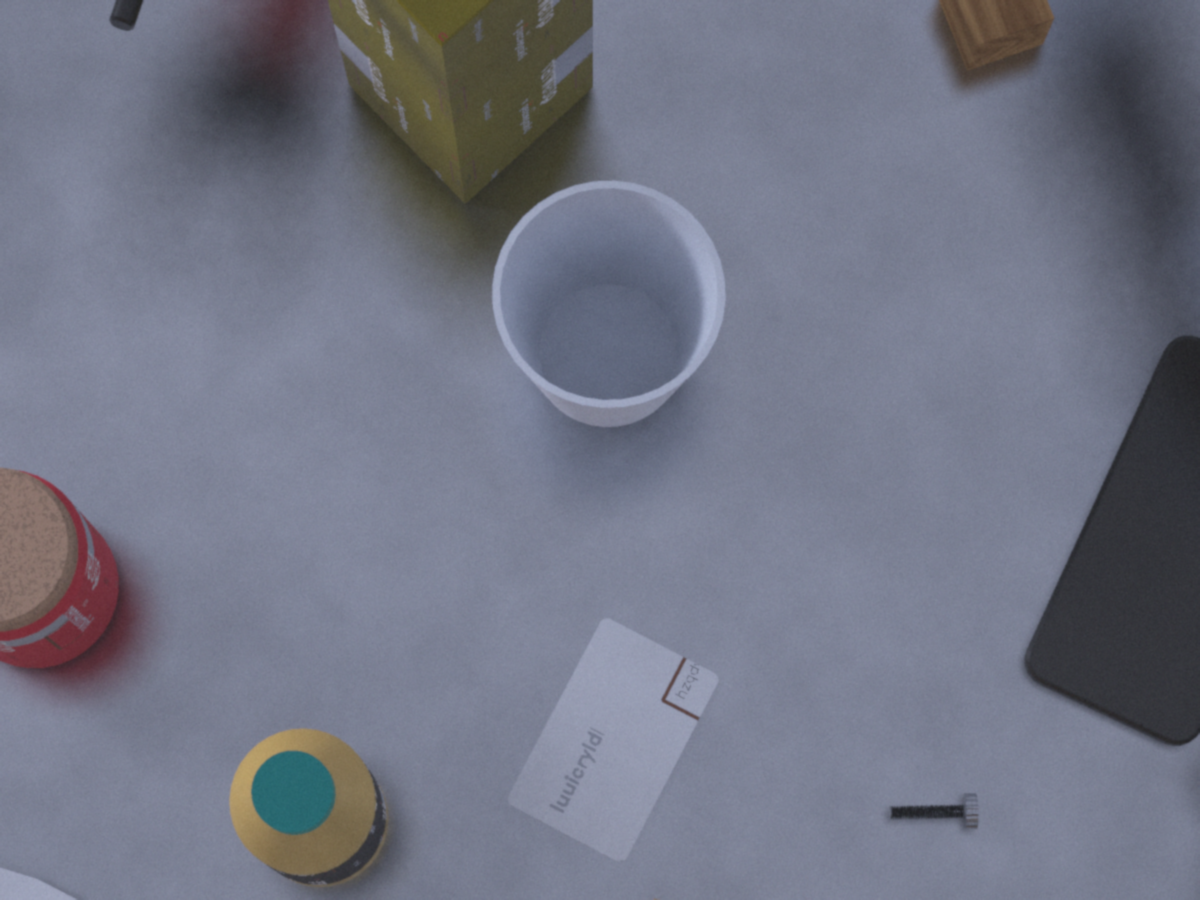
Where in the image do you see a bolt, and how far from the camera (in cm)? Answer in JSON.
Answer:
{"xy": [941, 811], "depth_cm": 132.5}

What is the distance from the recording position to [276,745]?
1239 millimetres

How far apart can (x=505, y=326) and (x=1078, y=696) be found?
11.10 inches

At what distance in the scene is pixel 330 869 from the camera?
125.3 cm

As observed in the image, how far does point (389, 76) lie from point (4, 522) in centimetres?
23.1

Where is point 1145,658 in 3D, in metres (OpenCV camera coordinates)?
(0.221, 0.085, 1.338)

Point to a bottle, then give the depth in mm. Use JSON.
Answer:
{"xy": [309, 807], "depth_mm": 1205}

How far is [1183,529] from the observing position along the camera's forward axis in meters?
1.348

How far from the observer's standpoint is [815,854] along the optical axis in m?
1.331

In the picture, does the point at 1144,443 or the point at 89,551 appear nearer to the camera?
the point at 89,551

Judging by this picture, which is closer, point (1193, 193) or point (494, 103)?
point (494, 103)

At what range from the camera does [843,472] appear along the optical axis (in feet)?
4.465

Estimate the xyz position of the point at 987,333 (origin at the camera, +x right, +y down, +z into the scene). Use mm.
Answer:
(161, -48, 1372)

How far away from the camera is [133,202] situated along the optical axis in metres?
1.382

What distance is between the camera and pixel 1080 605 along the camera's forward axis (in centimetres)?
134.2

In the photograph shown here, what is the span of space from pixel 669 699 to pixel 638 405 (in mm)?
141

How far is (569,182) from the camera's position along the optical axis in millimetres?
1384

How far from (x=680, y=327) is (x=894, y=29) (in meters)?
0.164
